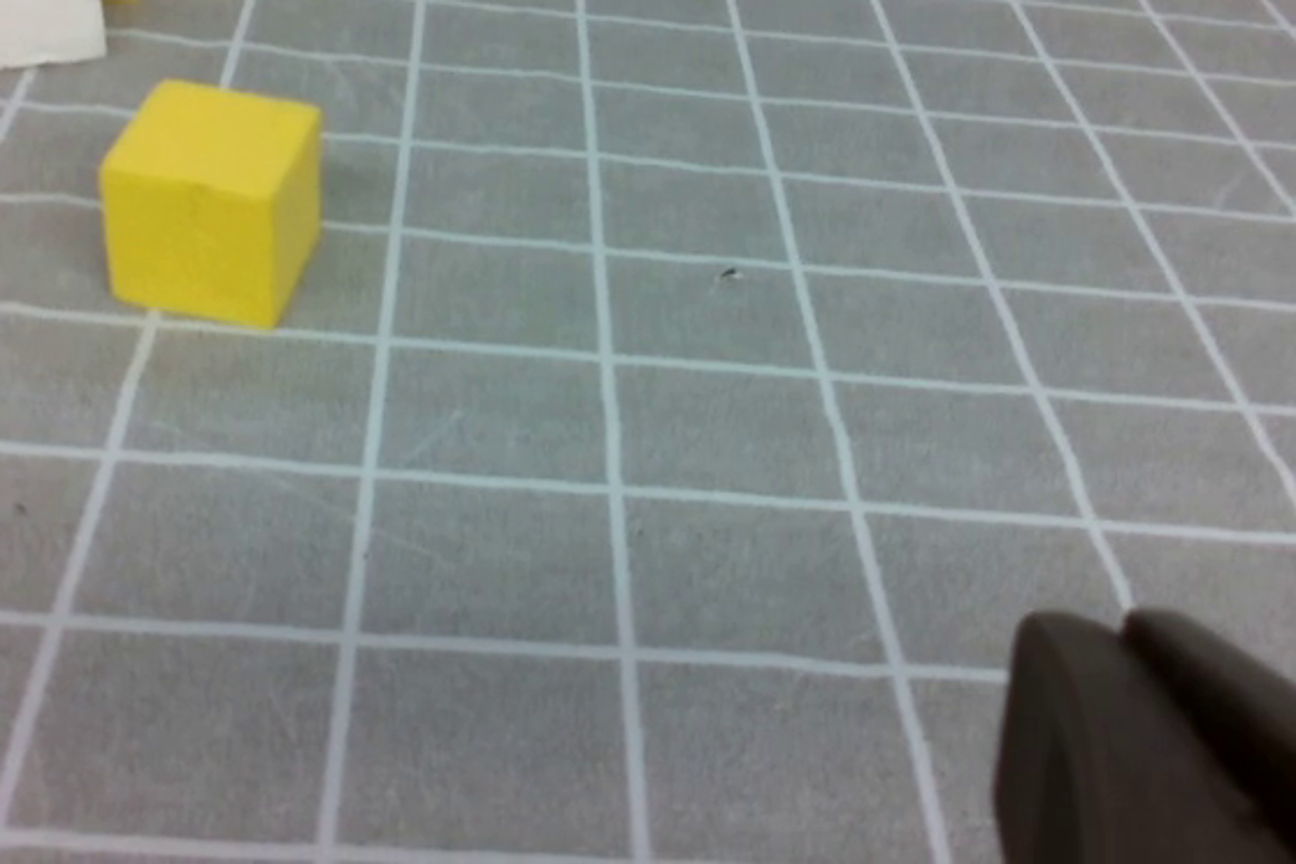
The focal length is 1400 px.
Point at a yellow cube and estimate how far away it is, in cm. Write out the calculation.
Location: (212, 203)
Endpoints: (190, 314), (229, 90)
Span in the image = sqrt((229 - 190)^2 + (314 - 90)^2) = 227 px
Physical span ≈ 4.9 cm
Depth = focal length * physical span / span in the image = 1400 * 4.9 / 227 = 30.2 cm
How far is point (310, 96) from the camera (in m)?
0.373
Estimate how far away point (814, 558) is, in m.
0.270
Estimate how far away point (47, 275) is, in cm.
30.4
